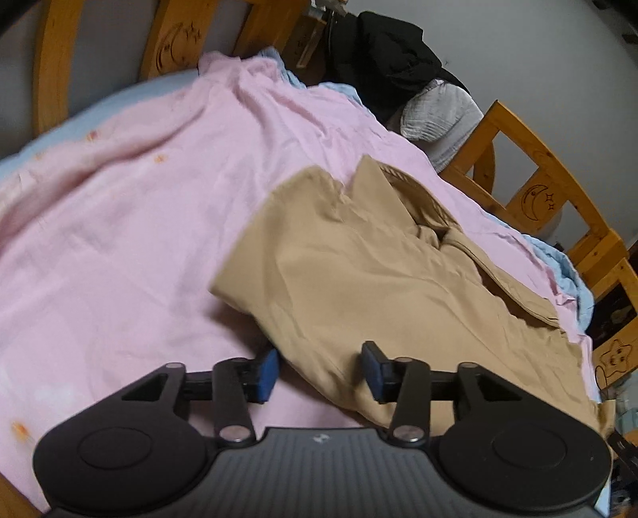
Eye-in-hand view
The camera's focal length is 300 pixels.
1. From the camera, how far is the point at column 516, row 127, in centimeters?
About 49.5cm from the camera.
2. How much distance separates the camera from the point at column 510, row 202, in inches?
Roughly 24.1in from the viewpoint.
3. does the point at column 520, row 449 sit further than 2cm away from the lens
Yes
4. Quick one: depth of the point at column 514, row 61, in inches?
That's 52.5in.
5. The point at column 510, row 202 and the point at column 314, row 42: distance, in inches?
The distance is about 30.8in.
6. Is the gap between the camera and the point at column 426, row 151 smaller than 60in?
Yes
